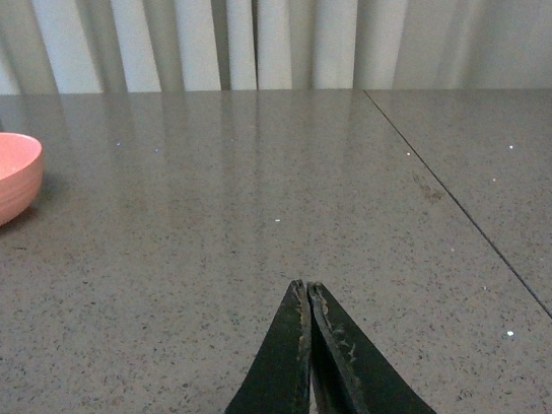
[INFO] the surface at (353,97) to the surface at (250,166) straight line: 30.5 cm
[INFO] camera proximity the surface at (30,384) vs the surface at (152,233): the surface at (30,384)
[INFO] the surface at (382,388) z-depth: 6.5 cm
